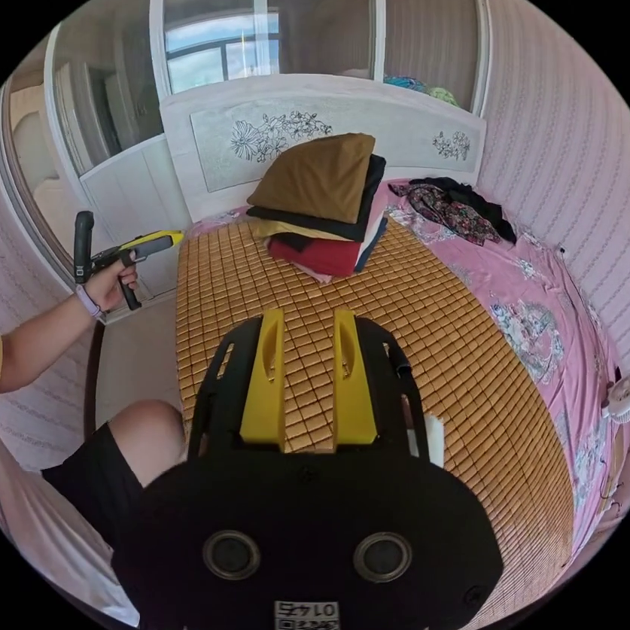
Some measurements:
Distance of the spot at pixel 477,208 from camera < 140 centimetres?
Yes.

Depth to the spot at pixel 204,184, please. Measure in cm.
74.3

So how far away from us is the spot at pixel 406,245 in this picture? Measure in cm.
73.6

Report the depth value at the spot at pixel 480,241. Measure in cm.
77.0

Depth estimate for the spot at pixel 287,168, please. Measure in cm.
51.0

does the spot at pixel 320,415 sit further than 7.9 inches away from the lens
Yes.

